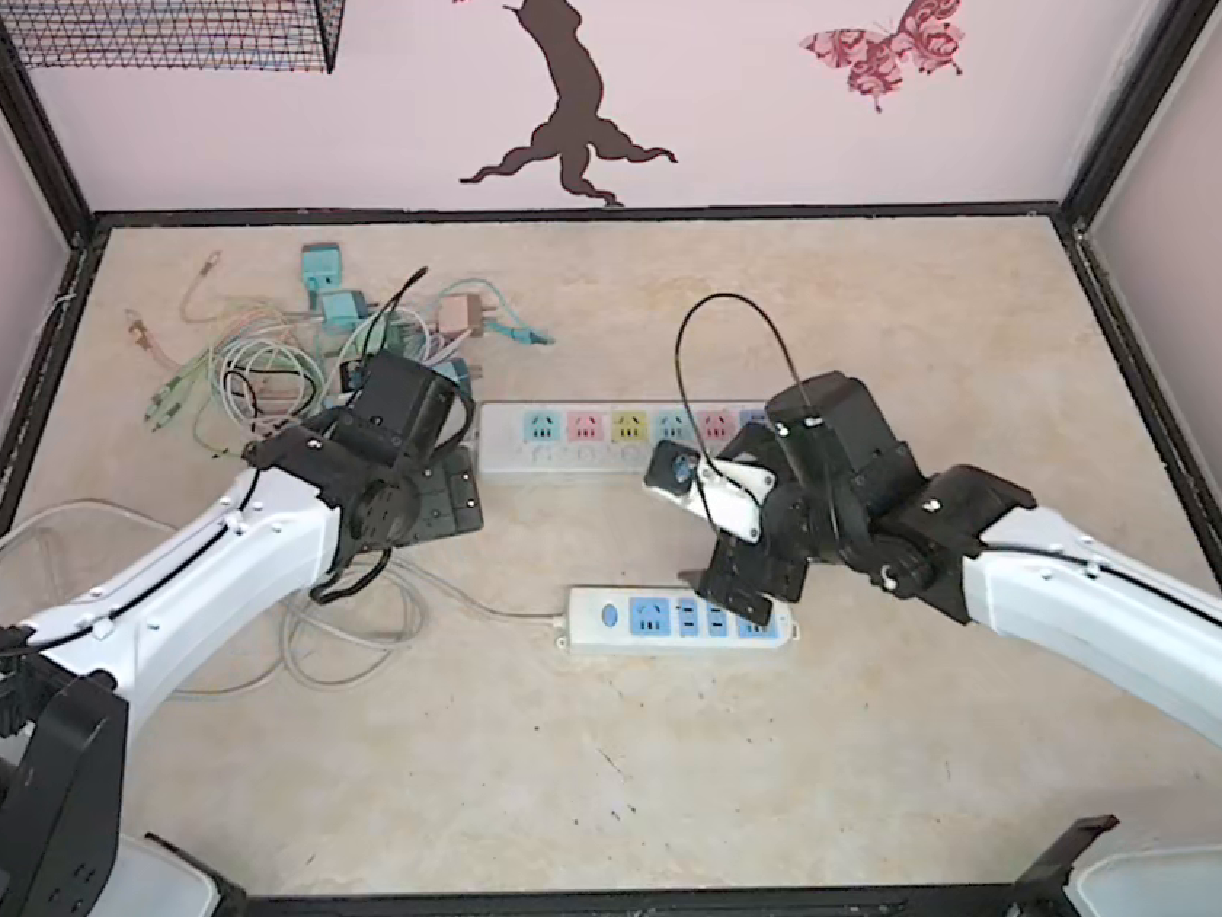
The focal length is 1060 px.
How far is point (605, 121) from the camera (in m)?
1.202
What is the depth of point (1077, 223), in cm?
127.0
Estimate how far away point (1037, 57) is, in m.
1.160
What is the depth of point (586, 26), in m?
1.109
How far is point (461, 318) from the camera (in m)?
1.109
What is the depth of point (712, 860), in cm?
80.7
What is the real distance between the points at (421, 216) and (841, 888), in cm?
81.8
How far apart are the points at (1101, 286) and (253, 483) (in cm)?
105.7
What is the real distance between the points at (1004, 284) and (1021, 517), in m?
0.652
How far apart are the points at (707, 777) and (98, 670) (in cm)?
55.5
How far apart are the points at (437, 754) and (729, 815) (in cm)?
23.6
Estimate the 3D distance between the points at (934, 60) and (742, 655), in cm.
67.5
